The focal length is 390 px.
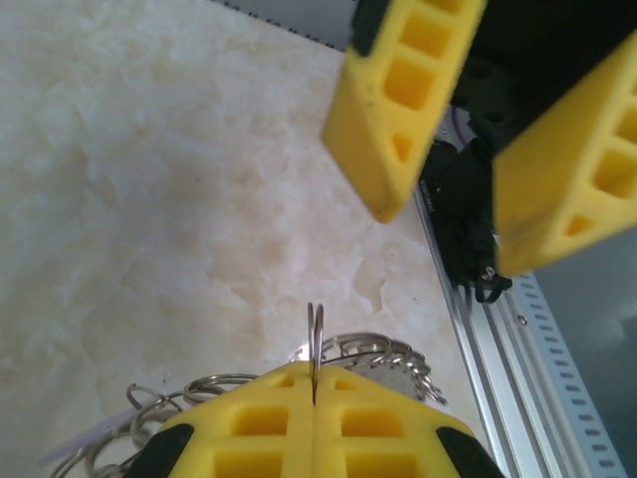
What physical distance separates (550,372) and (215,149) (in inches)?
13.24

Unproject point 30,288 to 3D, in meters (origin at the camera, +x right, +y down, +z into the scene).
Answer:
(-0.147, 0.024, 0.203)

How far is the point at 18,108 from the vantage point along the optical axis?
26.1 centimetres

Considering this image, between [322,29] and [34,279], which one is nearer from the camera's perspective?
[34,279]

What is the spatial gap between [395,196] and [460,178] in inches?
12.02

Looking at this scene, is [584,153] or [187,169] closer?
[584,153]

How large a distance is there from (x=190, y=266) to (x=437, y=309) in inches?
7.68

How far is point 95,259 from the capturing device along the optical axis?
225 mm

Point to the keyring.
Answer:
[314,338]

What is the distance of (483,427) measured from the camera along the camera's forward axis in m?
0.27

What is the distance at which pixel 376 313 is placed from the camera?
289mm

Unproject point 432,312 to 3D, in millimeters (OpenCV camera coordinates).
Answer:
(96, 56, 313)

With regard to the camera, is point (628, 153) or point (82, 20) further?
point (82, 20)

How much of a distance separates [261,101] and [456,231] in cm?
22.4

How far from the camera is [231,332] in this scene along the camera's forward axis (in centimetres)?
23.5

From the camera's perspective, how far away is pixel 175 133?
12.10 inches

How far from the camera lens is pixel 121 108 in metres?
0.30

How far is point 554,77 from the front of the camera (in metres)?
0.12
